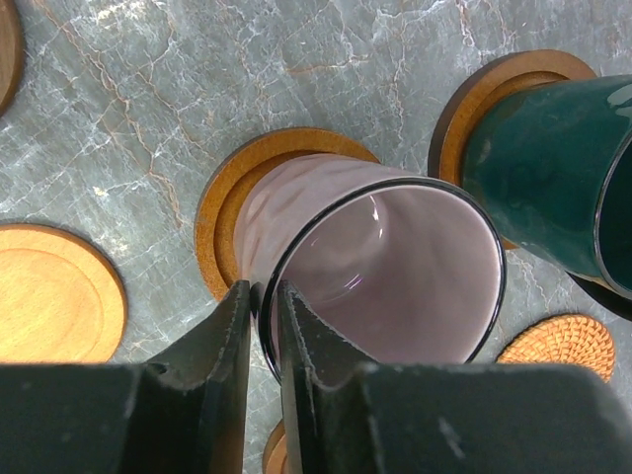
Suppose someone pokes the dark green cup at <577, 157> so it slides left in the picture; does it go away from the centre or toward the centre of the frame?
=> Toward the centre.
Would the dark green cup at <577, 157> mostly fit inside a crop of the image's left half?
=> No.
